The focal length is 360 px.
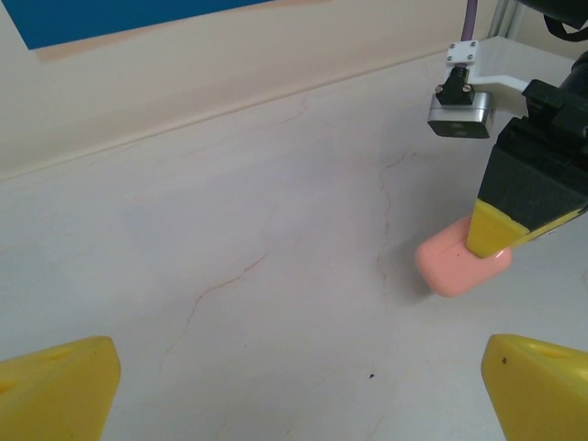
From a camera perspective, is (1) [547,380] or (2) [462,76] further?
(2) [462,76]

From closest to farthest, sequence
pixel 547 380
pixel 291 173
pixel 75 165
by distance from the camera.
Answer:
1. pixel 547 380
2. pixel 291 173
3. pixel 75 165

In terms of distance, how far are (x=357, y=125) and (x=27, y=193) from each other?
0.423 metres

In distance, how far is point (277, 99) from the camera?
565mm

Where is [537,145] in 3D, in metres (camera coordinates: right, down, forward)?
(0.144, -0.043, 0.212)

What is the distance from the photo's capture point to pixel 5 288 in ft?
1.067

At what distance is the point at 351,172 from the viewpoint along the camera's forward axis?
41.9 cm

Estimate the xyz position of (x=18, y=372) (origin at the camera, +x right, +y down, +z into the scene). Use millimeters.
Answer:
(-56, 31, 72)

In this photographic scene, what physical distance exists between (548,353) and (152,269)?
315 millimetres

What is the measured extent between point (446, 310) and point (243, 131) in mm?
345

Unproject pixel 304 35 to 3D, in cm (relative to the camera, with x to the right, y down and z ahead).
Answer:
(1.5, -28.6, 56.2)

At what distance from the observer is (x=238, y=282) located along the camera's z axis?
31.5cm

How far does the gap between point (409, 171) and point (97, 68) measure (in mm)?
405

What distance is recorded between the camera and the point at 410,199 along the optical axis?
380 millimetres

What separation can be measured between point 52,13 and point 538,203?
50.5 centimetres

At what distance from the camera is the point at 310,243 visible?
0.343m

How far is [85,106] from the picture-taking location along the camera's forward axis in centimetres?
47.0

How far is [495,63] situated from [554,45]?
0.541ft

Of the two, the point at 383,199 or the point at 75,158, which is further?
the point at 75,158

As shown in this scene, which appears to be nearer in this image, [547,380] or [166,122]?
[547,380]

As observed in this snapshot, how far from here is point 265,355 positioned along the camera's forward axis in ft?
0.875

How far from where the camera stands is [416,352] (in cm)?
26.1

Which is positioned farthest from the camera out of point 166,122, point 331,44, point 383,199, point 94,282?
point 331,44
